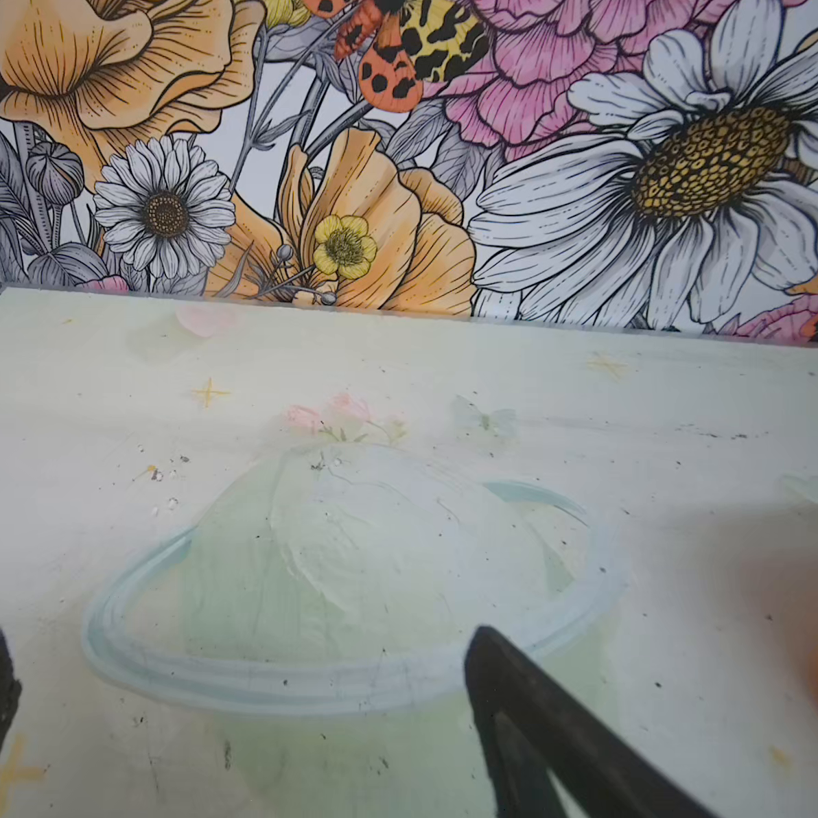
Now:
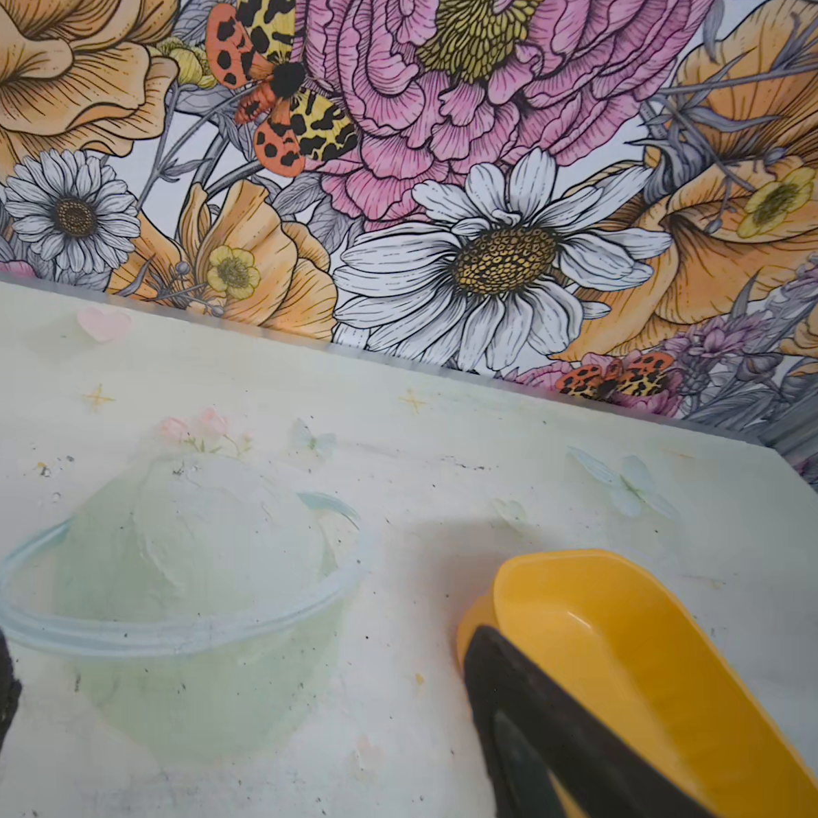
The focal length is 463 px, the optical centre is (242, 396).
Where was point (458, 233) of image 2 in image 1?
[637, 138]
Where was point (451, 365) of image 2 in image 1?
[639, 324]
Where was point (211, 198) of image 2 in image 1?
[312, 160]
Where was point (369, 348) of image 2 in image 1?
[522, 317]
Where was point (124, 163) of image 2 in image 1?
[213, 139]
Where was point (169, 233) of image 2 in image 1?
[268, 213]
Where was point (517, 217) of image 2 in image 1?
[725, 96]
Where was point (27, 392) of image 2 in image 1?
[130, 393]
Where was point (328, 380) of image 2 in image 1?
[482, 351]
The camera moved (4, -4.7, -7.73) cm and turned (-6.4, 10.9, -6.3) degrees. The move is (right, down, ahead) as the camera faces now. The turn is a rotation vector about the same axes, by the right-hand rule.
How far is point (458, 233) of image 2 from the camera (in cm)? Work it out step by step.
In image 1: (637, 138)
Lens distortion: small, but non-square pixels can throw off triangulation
Estimated depth ~ 48.3 cm
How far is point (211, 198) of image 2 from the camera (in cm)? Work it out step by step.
In image 1: (312, 160)
Lens distortion: small, but non-square pixels can throw off triangulation
Estimated depth ~ 45.8 cm
